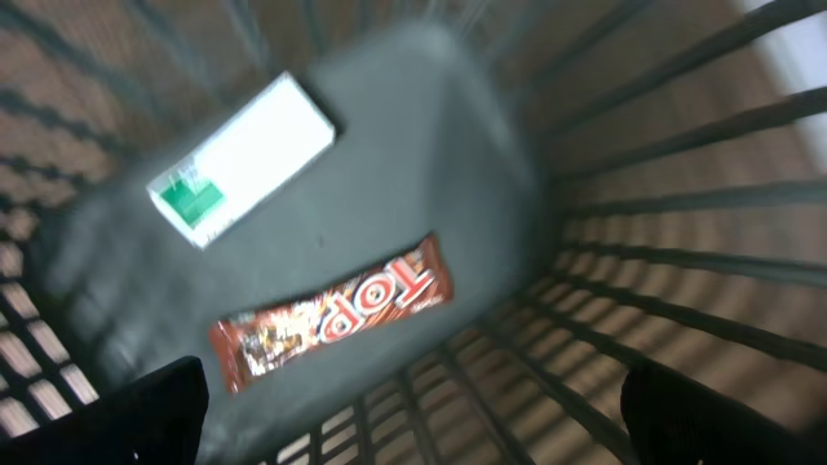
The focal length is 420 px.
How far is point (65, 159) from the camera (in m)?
0.239
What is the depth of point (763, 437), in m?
0.061
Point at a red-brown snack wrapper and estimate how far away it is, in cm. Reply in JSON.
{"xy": [265, 336], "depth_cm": 30.8}
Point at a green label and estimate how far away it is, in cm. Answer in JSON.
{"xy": [194, 198], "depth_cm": 28.4}
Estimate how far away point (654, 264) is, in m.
0.249
